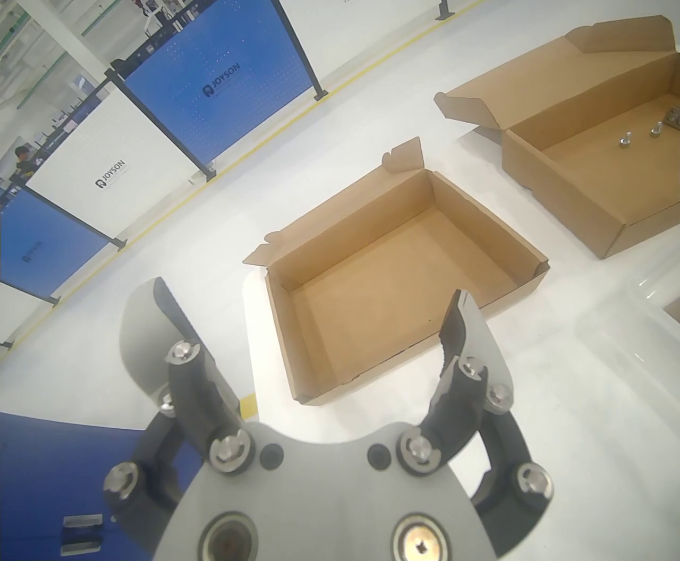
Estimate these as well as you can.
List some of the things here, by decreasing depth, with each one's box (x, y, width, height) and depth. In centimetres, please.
- white partition panel: [28, 90, 169, 147]; 246.3 cm
- dark metal part: [436, 0, 19, 21]; 235.1 cm
- white partition panel: [281, 0, 158, 79]; 230.2 cm
- blue partition panel: [126, 0, 186, 164]; 223.8 cm
- dark metal part: [105, 69, 111, 112]; 195.8 cm
- open cardboard box: [244, 138, 305, 266]; 41.8 cm
- small metal screw: [172, 341, 19, 19]; 8.1 cm
- small metal screw: [487, 384, 26, 28]; 8.0 cm
- small metal screw: [517, 462, 37, 38]; 6.4 cm
- dark metal part: [367, 444, 25, 27]; 6.2 cm
- dark metal part: [471, 412, 81, 146]; 6.1 cm
- dark metal part: [260, 444, 24, 27]; 6.1 cm
- small metal screw: [407, 435, 25, 29]; 6.1 cm

